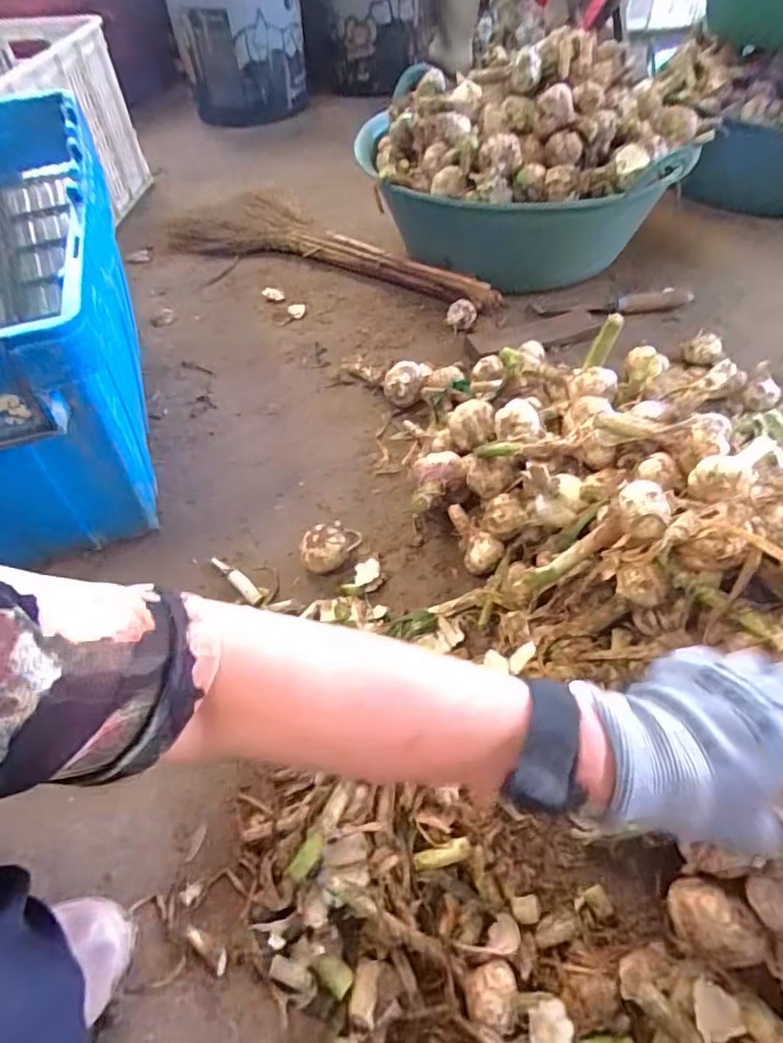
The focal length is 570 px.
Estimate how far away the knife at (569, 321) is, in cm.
91.7
